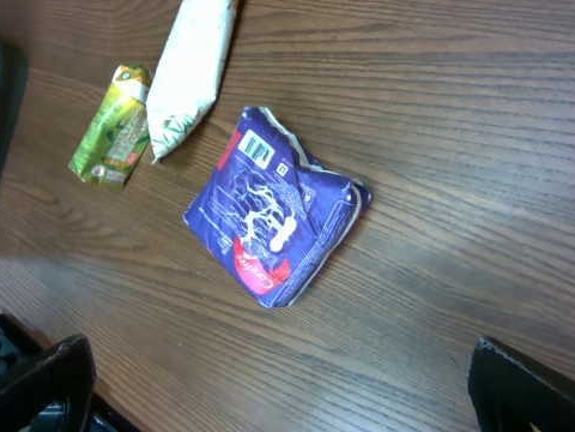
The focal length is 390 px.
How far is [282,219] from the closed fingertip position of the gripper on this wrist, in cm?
21.3

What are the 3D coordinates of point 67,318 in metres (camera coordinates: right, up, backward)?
(-0.294, -0.137, -0.512)

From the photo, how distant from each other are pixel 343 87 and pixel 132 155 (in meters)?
0.25

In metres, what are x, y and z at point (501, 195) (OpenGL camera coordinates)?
(0.161, 0.016, -0.295)

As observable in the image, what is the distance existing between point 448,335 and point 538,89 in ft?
0.65

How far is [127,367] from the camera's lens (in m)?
0.46

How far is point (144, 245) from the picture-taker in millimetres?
453

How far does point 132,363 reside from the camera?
1.500ft

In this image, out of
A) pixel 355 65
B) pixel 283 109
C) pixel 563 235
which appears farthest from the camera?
pixel 283 109

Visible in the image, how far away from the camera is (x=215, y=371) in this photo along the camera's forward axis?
1.327 ft

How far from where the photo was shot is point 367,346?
0.34m

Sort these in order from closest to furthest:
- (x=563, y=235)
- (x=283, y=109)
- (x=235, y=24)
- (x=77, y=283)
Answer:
(x=563, y=235), (x=283, y=109), (x=235, y=24), (x=77, y=283)

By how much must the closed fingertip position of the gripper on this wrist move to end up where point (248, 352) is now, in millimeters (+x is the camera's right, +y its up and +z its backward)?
(-37, -101, -292)

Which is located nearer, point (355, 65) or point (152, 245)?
point (355, 65)

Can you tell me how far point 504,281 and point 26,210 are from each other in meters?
0.61

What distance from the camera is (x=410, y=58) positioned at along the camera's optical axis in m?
0.33

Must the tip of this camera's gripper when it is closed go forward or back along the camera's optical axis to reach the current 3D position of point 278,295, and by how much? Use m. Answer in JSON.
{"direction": "forward", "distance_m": 0.222}

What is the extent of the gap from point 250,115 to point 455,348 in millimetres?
250

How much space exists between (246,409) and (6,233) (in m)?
0.46

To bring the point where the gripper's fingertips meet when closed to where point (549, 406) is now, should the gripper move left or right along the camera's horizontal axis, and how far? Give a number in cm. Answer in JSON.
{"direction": "right", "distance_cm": 4.8}

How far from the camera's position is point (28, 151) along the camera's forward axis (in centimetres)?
56.0

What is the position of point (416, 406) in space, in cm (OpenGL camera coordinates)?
(10.5, -15.4, -31.7)

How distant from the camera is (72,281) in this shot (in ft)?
1.67

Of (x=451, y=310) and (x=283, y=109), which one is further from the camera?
(x=283, y=109)

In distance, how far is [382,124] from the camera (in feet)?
1.10

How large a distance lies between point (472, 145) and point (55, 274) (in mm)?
530

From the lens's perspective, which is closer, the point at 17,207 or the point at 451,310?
the point at 451,310
